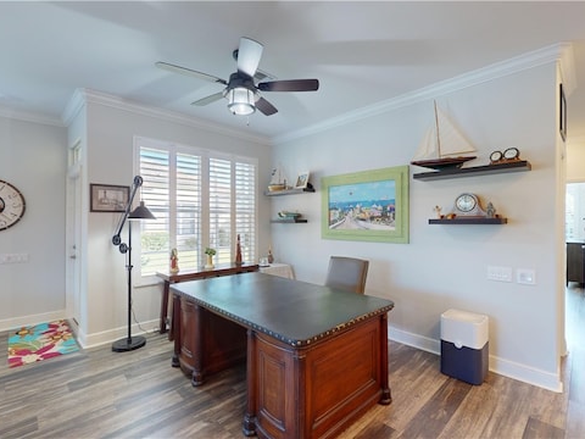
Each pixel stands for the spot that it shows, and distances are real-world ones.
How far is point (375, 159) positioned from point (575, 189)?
19.7 feet

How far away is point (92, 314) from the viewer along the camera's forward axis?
11.3 feet

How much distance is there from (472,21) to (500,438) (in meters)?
2.86

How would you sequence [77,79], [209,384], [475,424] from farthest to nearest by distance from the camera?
[77,79]
[209,384]
[475,424]

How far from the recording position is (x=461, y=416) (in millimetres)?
2185

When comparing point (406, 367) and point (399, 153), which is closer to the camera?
point (406, 367)

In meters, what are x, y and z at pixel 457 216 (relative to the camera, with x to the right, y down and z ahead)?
(1.63, -0.03, 2.96)

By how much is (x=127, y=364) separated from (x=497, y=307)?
11.8ft

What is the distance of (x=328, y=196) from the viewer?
14.1ft

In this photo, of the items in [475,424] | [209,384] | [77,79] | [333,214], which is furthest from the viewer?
[333,214]

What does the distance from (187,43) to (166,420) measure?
2.87 meters

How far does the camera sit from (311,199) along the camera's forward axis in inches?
182

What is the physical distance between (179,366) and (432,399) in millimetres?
2266

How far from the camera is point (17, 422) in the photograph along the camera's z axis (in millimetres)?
2176

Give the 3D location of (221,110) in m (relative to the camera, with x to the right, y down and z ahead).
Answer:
(-0.92, -1.42, 3.96)

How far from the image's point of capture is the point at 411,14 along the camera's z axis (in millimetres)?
2096

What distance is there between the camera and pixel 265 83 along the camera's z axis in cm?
233

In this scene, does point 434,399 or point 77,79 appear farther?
point 77,79

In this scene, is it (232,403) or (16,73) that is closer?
(232,403)

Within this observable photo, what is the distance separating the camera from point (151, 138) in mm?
3929

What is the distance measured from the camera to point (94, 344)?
344 cm

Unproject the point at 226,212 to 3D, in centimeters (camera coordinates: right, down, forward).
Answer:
(-101, -10, 469)

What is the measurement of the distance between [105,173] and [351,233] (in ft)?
10.1
